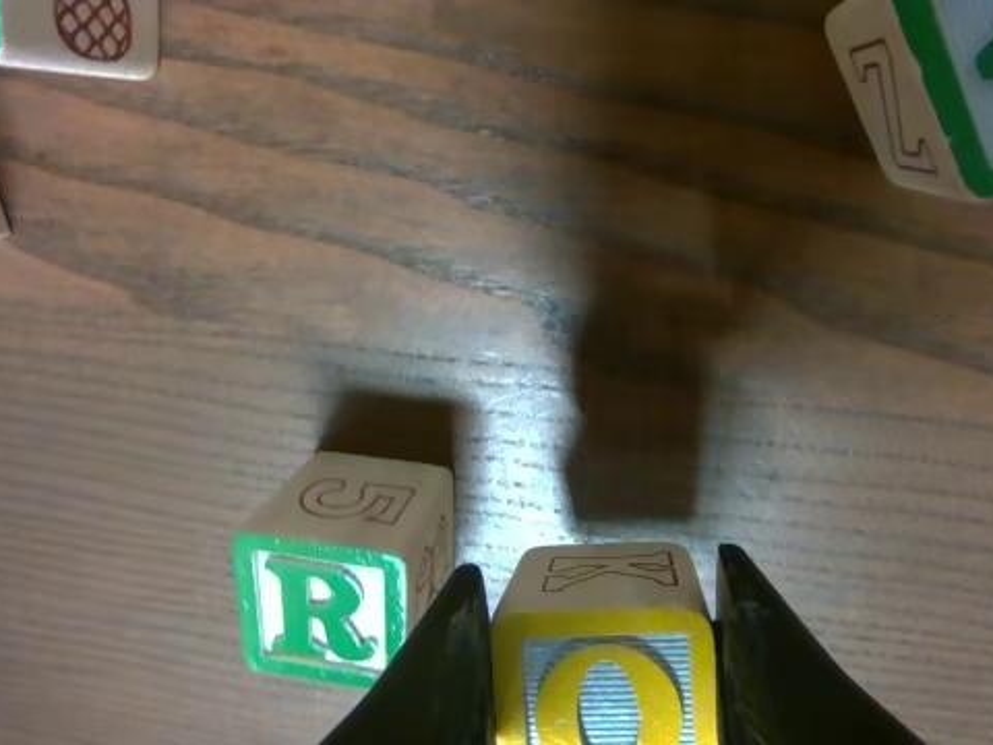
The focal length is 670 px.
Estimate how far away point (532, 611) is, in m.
0.087
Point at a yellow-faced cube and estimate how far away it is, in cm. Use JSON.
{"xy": [603, 628], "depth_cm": 8.5}
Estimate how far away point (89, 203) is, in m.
0.126
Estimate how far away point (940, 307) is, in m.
0.116
